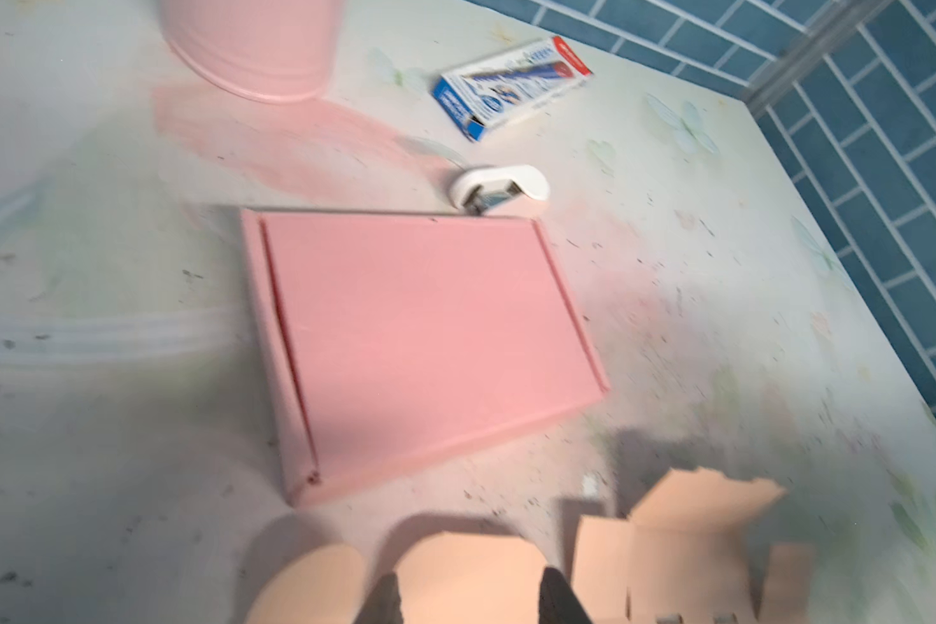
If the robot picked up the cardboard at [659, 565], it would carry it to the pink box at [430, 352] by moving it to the left in the frame.
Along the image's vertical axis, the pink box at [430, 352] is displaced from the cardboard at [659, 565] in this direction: up.
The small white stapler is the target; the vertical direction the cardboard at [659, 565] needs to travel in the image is up.
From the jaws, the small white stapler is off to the right as seen in the photo.
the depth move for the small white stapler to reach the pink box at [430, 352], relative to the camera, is closer
